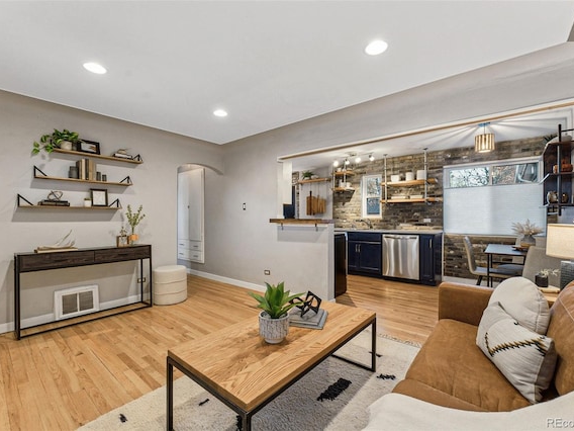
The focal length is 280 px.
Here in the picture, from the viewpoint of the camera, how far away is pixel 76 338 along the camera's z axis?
9.36 feet

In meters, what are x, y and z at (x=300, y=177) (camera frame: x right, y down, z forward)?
(0.36, -1.00, 7.30)

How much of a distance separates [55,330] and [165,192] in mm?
2226

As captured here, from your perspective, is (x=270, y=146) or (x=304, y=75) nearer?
(x=304, y=75)

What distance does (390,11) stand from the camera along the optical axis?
181cm

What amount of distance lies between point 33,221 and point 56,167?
681 millimetres

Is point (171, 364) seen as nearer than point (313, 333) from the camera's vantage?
Yes

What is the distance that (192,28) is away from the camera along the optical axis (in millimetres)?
1977

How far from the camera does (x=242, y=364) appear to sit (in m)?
1.41

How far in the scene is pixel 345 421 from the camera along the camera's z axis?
1.65 metres

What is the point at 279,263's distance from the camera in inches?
173

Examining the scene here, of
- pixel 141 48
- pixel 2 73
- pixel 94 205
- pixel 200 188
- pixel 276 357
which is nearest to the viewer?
pixel 276 357

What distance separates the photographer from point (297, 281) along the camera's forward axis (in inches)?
164

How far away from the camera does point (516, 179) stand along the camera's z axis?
4.68 meters

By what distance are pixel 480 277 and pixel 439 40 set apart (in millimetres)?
3623

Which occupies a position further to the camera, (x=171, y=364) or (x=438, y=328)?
(x=438, y=328)

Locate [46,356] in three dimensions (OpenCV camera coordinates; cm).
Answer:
(-214, 126, 248)

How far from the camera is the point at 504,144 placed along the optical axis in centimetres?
476

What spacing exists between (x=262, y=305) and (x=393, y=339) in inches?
69.5

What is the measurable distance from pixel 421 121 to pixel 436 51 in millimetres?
888

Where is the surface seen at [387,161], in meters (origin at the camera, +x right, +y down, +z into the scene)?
(2.18, -1.17, 5.98)

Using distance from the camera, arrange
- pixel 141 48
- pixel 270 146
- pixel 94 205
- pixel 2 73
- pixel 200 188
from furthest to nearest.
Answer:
1. pixel 200 188
2. pixel 270 146
3. pixel 94 205
4. pixel 2 73
5. pixel 141 48

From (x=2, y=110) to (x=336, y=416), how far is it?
4.37 m
